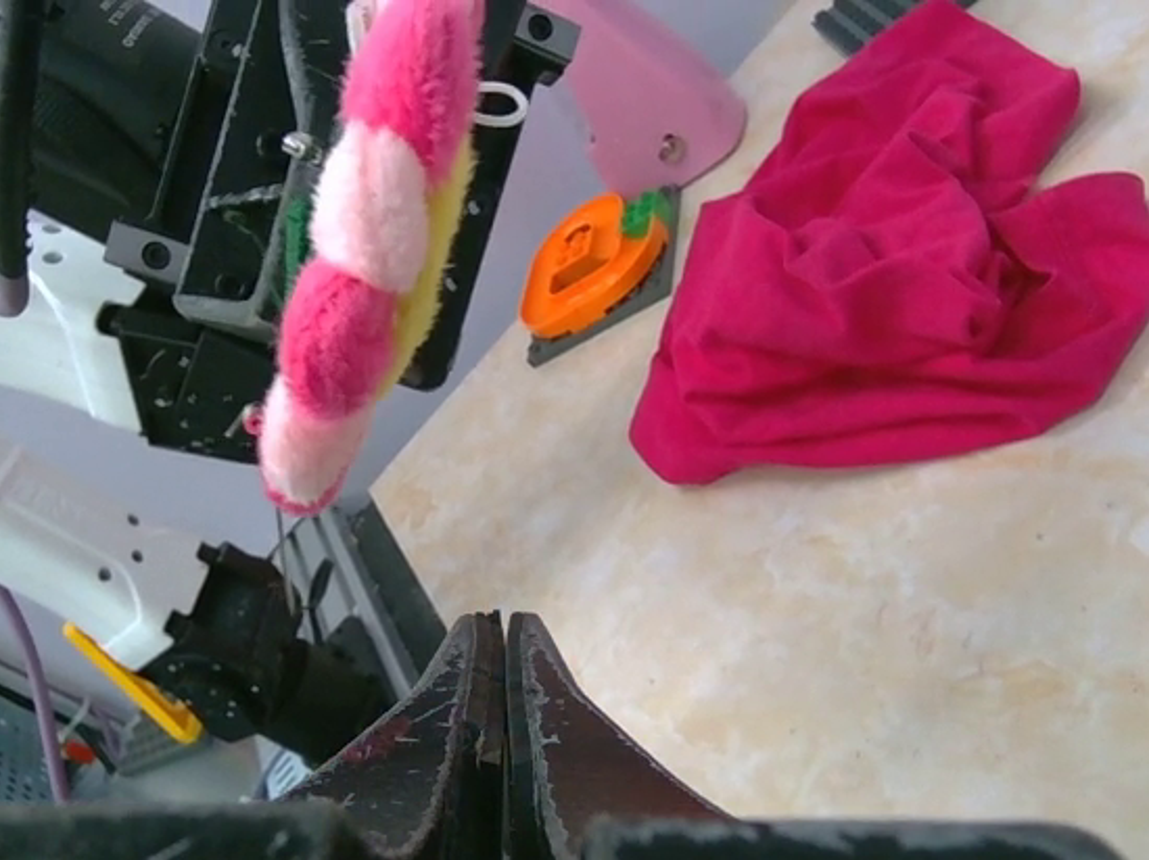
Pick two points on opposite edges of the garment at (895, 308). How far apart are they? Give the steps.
Real span ~ 23.6 cm
Endpoints: (761, 464), (1078, 98)
Span in the image = sqrt((1078 - 761)**2 + (464 - 98)**2) = 484 px
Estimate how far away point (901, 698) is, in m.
0.34
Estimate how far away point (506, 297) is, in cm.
81.8
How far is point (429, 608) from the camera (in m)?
0.61
